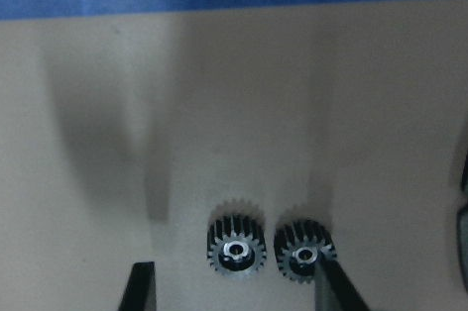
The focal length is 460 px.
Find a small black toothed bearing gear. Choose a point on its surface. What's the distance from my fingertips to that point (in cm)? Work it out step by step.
Where the fingertips would meet: at (234, 285), depth ≈ 16.0 cm
Small black toothed bearing gear: at (237, 250), depth ≈ 17.2 cm
Forward = object depth - fingertip depth = 17.2 - 16.0 = 1.2 cm
Right of the fingertips ≈ 0.2 cm
Down from the fingertips ≈ -0.9 cm
Total distance = √(forward² + right² + down²) = √(1.2² + 0.2² + (-0.9)²) = 1.5 cm
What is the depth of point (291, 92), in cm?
15.3
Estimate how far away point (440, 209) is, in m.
0.17
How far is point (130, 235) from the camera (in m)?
0.18
